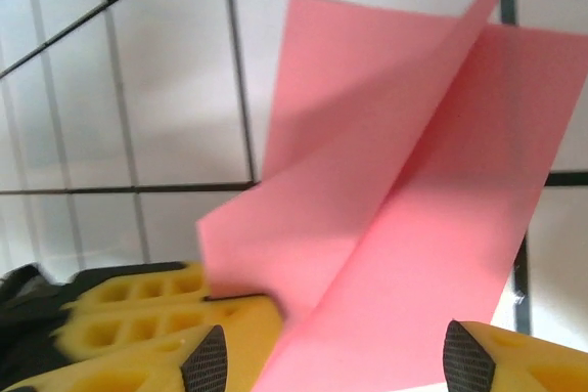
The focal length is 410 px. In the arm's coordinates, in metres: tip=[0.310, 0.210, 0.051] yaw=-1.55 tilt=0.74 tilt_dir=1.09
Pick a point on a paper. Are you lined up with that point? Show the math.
Paper: at (382, 225)
Spot straight below the gripper: (417, 290)
Offset right in the image ~ -0.012 m
Offset up in the image ~ 0.019 m
Image right, in the arm's axes = (cos(yaw), sin(yaw)) = (cos(-1.55), sin(-1.55)) = (0.021, -1.000)
Image up, in the arm's axes = (-sin(yaw), cos(yaw)) = (1.000, 0.021)
Move = offset right * image right + offset up * image up = -0.012 * (0.021, -1.000) + 0.019 * (1.000, 0.021) = (0.019, 0.012) m
Target = tip + move = (0.310, 0.210) + (0.019, 0.012) = (0.329, 0.222) m
Distance to move = sqrt(0.019**2 + 0.012**2) = 0.022 m
Lined up (within 0.02 m)? 0.022 >= 0.02, so no
